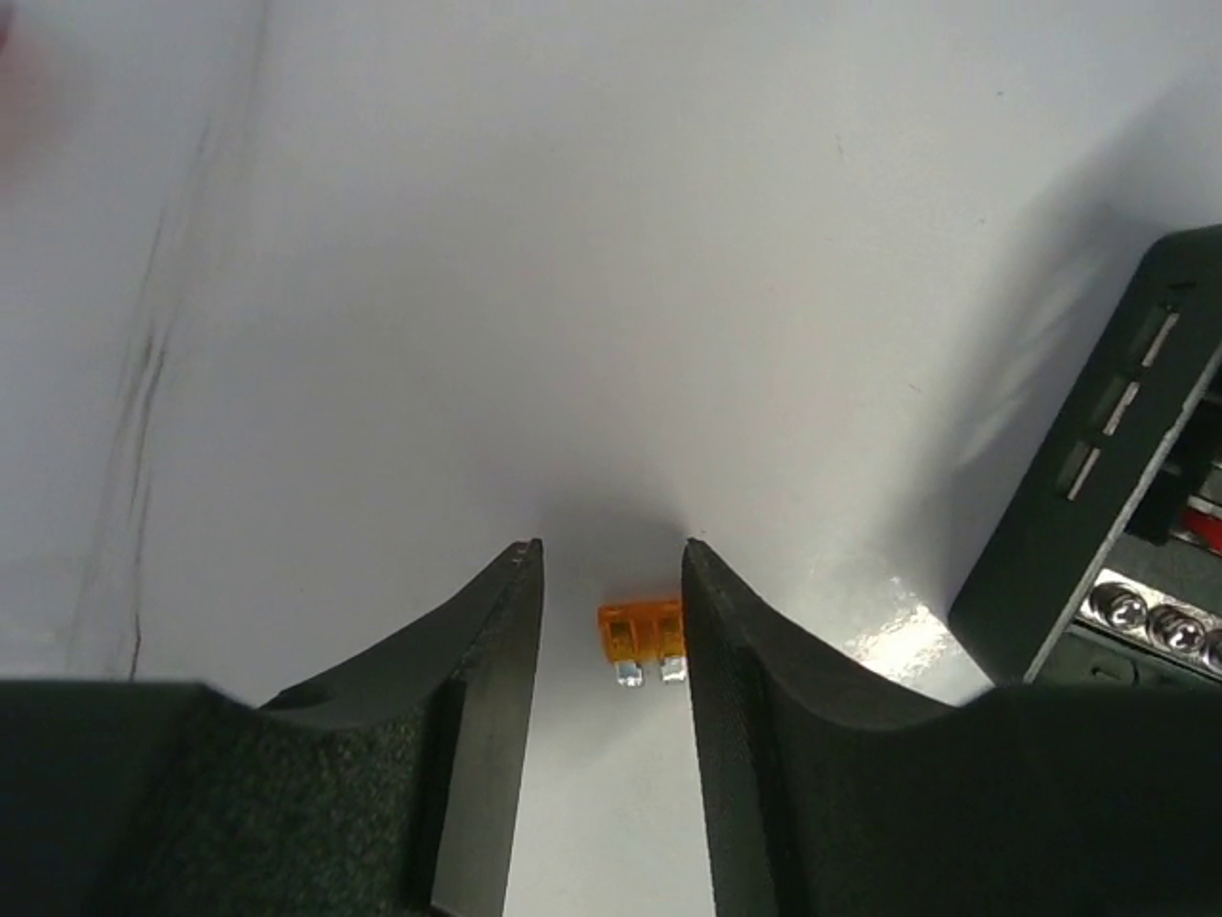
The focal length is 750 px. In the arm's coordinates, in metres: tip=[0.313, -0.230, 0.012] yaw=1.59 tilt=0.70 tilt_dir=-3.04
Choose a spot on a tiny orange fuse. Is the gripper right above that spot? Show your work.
Tiny orange fuse: pixel (642, 631)
Going straight down, the gripper lands at: (582, 545)
Error right in the picture ≈ 0.013 m
Error up in the picture ≈ -0.017 m
Picture right, in the arm's axes = (cos(yaw), sin(yaw)) = (cos(1.59), sin(1.59)) = (-0.019, 1.000)
Picture up, in the arm's axes = (-sin(yaw), cos(yaw)) = (-1.000, -0.019)
Move = error right × picture right + error up × picture up = 0.013 × (-0.019, 1.000) + (-0.017) × (-1.000, -0.019) = (0.017, 0.013) m
Target = tip + move = (0.313, -0.230) + (0.017, 0.013) = (0.330, -0.217) m
Length of the move = √(0.017² + 0.013²) = 0.021 m
Lined up (within 0.02 m)? 0.021 ≥ 0.02, so no
